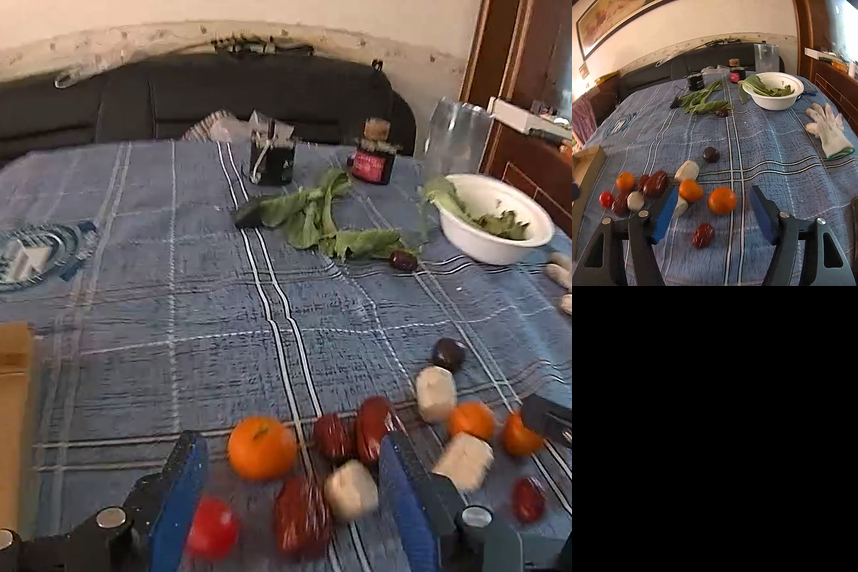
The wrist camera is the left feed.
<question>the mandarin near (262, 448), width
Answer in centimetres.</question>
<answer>3.8</answer>
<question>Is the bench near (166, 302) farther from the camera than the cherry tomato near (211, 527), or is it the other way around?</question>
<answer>bench</answer>
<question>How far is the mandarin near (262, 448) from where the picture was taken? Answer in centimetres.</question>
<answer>19.3</answer>
